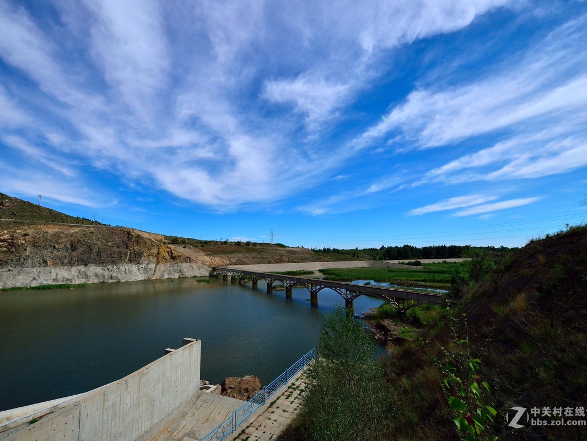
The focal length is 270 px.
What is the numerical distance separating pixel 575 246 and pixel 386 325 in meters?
17.3

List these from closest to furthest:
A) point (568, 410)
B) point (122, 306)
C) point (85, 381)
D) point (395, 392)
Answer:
point (568, 410)
point (395, 392)
point (85, 381)
point (122, 306)

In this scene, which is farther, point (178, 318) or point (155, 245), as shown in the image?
point (155, 245)

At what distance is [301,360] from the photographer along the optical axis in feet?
53.4

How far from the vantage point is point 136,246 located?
6135 centimetres

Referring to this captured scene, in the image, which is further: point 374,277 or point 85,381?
point 374,277

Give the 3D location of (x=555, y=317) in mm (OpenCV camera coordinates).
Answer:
(7169, 2673, 7471)

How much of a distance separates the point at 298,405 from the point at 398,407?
5.21 meters

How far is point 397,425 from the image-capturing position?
711 cm

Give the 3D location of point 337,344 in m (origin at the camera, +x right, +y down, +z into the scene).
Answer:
(1.56, 4.42, 9.54)

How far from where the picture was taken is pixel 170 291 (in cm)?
4654

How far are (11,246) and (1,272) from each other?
4.68m

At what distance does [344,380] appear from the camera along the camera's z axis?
27.0 ft

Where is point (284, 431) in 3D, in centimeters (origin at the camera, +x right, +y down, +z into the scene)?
(-34, 758, 960)

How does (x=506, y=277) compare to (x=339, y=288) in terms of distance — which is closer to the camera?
(x=506, y=277)

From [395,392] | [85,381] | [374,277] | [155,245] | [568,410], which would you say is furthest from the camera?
[155,245]

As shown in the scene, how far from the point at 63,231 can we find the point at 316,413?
66411 mm

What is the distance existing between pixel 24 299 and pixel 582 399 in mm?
52521

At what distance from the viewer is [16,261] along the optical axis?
148 feet

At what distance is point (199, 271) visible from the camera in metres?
70.5

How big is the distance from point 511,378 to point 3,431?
51.6 ft

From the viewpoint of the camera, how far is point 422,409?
756 centimetres

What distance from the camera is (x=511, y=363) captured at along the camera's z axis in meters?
7.00
